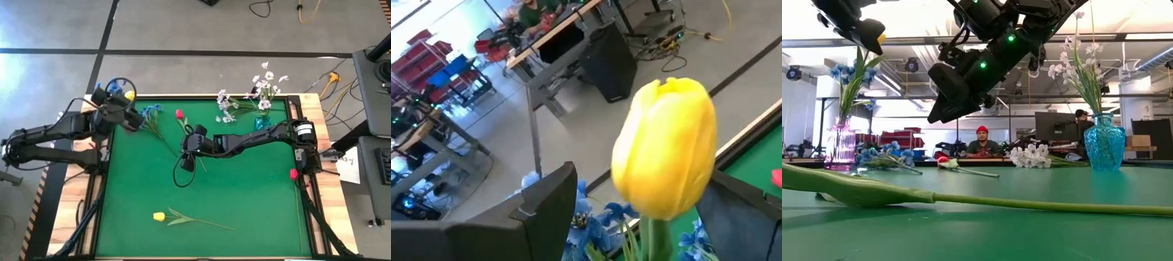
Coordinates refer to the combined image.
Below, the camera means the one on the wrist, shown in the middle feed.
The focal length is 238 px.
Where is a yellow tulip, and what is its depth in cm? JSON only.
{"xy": [664, 146], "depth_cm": 7.1}
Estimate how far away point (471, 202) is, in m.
2.54
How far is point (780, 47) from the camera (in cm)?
174.3
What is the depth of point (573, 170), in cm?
9.5
